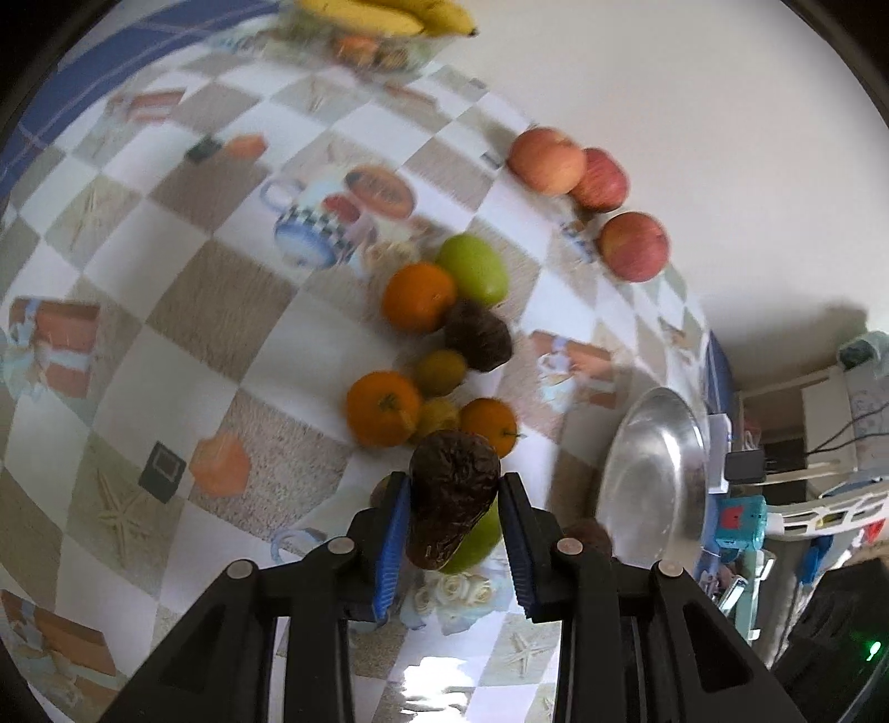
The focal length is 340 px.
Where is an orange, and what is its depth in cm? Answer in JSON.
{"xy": [421, 292], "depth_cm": 16.5}
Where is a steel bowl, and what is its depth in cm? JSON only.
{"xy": [653, 495], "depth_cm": 28.7}
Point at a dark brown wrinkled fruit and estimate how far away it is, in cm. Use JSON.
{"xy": [455, 468], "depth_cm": 11.6}
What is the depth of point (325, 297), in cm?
17.0
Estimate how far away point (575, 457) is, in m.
0.238
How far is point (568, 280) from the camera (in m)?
0.263
